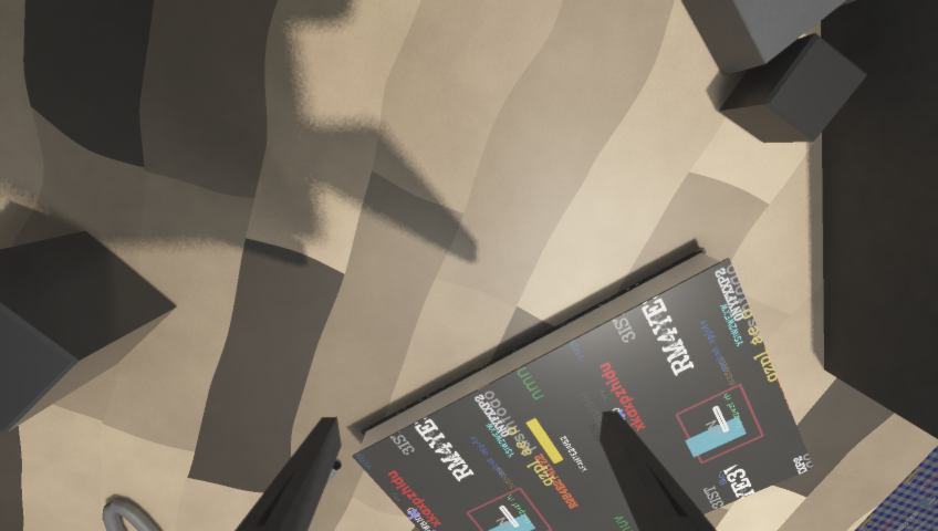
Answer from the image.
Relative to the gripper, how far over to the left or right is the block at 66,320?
Roughly 0.141 m left for the block at 66,320.
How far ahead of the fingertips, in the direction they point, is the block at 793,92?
About 0.058 m.
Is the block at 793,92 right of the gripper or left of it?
Right, as far as I can tell.
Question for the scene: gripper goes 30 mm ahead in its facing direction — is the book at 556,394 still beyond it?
yes
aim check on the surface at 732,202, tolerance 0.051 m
no
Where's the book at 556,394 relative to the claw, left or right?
Easy: right.
